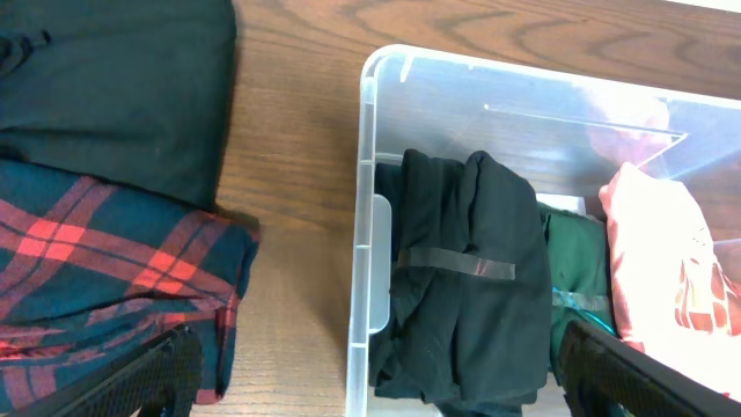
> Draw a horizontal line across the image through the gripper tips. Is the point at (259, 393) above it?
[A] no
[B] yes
[A] no
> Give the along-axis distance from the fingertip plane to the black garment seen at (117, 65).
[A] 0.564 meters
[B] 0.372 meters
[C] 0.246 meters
[C] 0.246 meters
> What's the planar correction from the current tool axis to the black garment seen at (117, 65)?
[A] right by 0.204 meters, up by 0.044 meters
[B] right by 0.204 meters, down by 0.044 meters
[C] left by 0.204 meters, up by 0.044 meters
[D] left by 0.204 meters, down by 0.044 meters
[C] left by 0.204 meters, up by 0.044 meters
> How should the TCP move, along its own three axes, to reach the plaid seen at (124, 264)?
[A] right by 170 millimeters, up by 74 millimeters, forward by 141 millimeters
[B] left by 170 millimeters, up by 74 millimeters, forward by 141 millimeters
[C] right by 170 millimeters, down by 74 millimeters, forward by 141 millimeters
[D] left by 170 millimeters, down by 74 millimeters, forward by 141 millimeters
[D] left by 170 millimeters, down by 74 millimeters, forward by 141 millimeters
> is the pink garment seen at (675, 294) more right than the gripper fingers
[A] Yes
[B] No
[A] Yes
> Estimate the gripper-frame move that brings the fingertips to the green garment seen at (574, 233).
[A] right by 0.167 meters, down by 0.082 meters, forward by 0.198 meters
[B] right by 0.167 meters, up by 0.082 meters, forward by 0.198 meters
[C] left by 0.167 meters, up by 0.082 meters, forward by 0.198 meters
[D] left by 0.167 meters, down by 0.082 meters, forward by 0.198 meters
[A] right by 0.167 meters, down by 0.082 meters, forward by 0.198 meters
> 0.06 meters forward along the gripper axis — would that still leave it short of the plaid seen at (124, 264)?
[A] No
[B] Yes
[B] Yes
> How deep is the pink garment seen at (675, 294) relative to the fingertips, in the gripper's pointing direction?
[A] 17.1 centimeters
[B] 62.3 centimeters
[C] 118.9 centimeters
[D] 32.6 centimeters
[A] 17.1 centimeters
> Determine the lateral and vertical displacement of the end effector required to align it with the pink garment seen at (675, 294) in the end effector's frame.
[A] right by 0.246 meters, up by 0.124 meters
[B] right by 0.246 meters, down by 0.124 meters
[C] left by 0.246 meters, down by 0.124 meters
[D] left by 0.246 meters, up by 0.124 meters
[B] right by 0.246 meters, down by 0.124 meters
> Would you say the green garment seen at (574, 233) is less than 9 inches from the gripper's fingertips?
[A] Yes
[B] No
[B] No
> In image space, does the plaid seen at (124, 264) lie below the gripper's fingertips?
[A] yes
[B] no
[B] no
